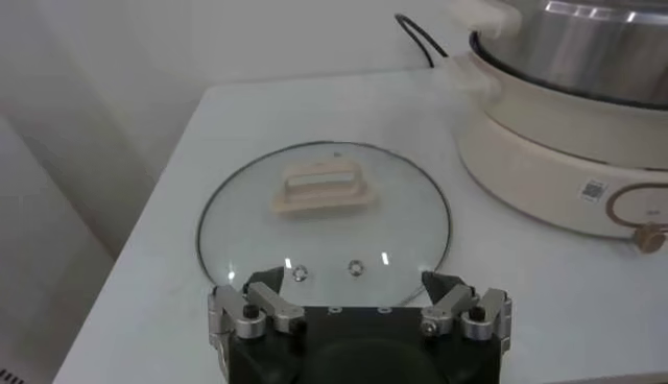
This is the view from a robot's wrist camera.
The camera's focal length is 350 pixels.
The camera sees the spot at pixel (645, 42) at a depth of 23.7cm.
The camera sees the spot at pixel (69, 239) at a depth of 64.5cm.
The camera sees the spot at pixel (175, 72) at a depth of 61.8cm.
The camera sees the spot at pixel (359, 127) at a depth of 52.2cm.
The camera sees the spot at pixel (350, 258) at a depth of 32.7cm.
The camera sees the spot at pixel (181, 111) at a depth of 66.0cm.
